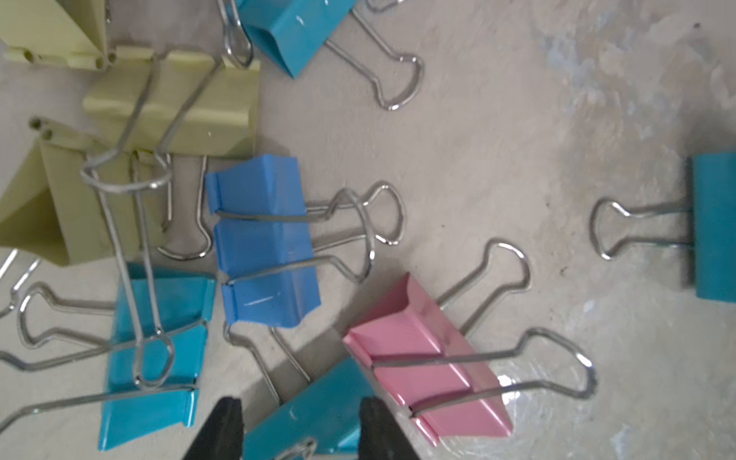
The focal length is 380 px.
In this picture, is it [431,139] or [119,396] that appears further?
[431,139]

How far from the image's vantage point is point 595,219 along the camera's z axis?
0.165 metres

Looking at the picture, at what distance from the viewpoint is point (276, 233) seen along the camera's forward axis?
122 millimetres

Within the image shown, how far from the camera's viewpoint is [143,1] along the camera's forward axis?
0.125 meters

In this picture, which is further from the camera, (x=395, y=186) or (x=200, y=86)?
(x=395, y=186)

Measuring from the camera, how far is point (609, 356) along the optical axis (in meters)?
0.172

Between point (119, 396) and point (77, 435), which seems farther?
point (77, 435)

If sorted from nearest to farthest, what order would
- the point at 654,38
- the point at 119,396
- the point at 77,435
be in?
the point at 119,396
the point at 77,435
the point at 654,38

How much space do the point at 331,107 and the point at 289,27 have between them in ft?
0.110

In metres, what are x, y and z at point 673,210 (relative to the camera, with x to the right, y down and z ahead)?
(0.115, -0.008, 0.171)

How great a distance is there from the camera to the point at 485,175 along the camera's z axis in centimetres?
15.6

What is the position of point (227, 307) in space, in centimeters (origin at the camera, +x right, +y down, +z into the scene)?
(-5.2, 2.6, 13.3)

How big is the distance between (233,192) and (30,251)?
0.061m

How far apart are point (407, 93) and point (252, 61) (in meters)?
0.059

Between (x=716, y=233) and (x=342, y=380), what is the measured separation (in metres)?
0.145

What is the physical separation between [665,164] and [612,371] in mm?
78

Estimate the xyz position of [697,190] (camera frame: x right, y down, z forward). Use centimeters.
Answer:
(12.0, -1.5, 16.6)

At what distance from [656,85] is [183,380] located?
0.207m

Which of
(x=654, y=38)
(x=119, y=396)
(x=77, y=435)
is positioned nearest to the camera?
(x=119, y=396)

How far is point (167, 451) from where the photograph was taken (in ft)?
0.456

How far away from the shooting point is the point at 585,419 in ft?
0.562

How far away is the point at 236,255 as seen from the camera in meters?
0.129

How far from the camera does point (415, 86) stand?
14.6cm
